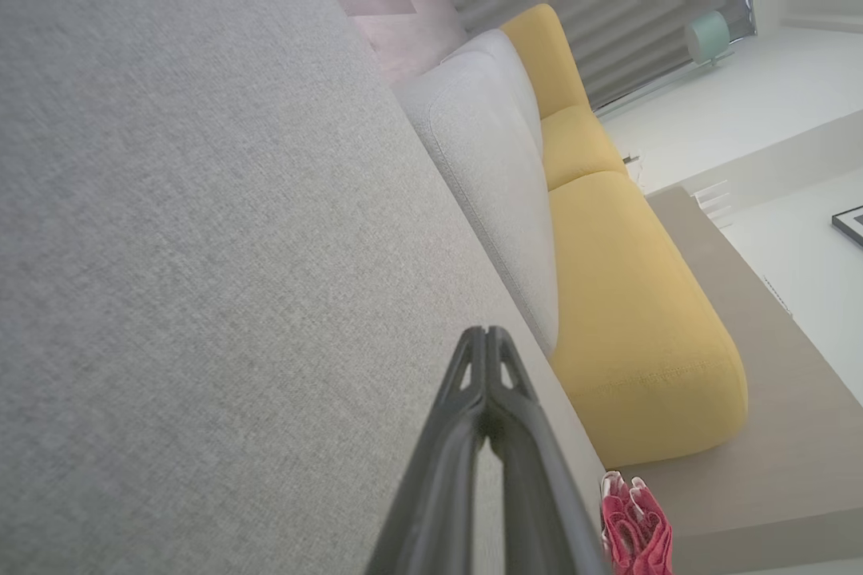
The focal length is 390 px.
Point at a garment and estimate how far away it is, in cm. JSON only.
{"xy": [635, 527], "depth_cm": 49.2}
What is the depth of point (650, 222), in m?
1.196
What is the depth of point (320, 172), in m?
0.224
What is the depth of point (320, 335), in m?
0.187
